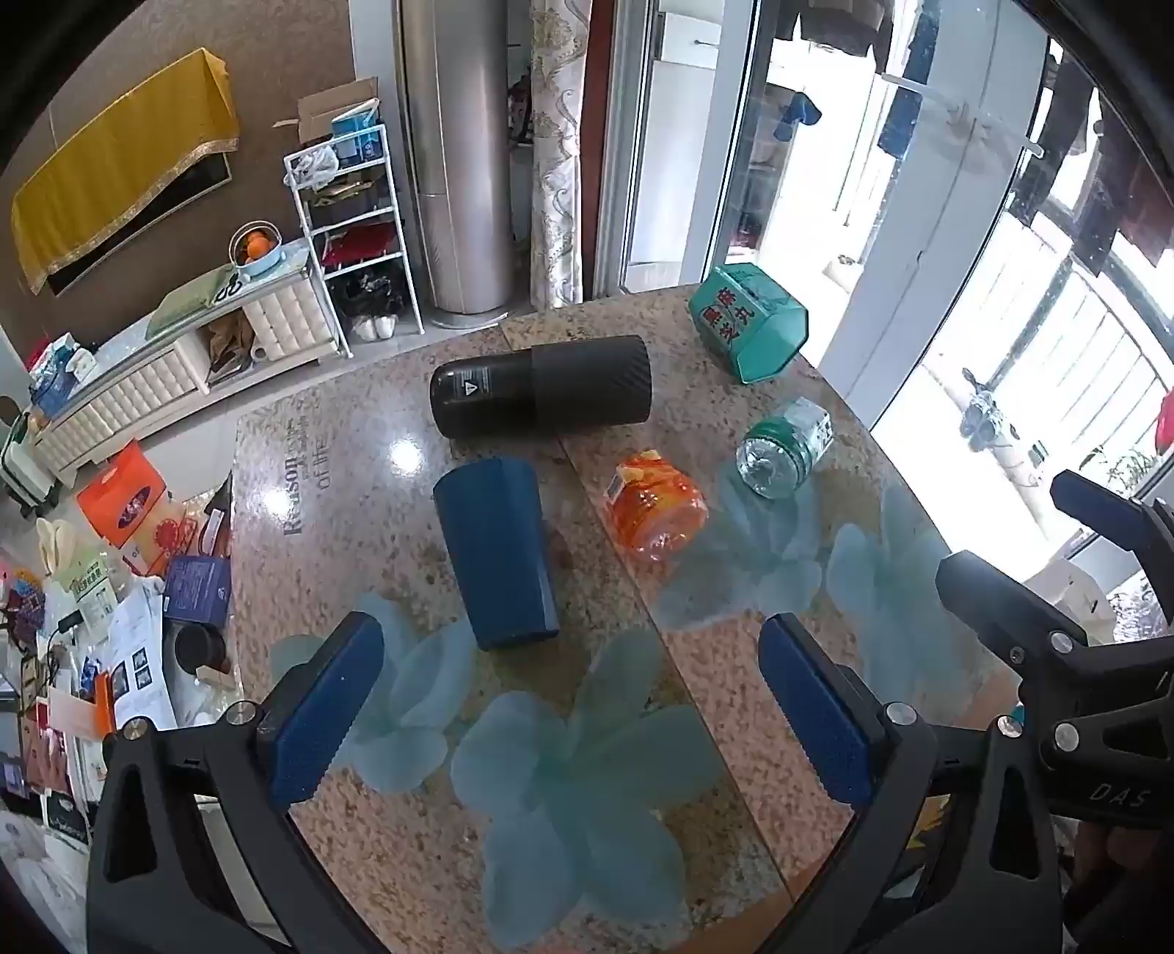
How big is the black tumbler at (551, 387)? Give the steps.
True size: about 17.4 cm
Edges: (431, 402), (651, 376)
Size in pixels = sqrt((651 - 431)^2 + (402 - 376)^2) = 222 px
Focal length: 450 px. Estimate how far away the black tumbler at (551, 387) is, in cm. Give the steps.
Distance from the camera = focal length * true size / size in pixels = 450 * 17.4 / 222 = 35.3 cm
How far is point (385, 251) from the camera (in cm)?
129.3
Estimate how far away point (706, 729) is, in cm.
26.7
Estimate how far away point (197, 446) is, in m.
1.28
